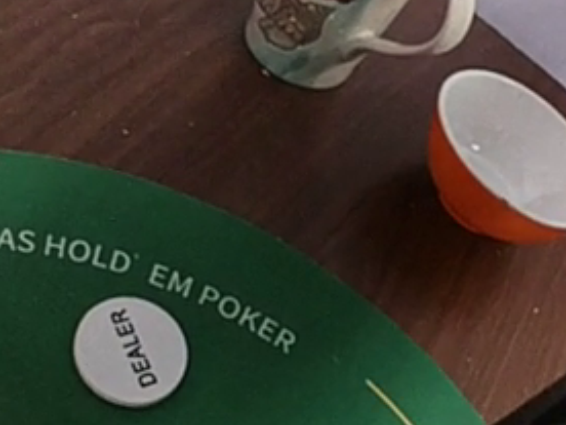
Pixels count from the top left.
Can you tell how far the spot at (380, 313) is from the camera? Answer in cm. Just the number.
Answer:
33.5
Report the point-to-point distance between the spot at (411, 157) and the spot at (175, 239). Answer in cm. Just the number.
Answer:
17.1
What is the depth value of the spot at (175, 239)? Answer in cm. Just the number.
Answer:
31.5
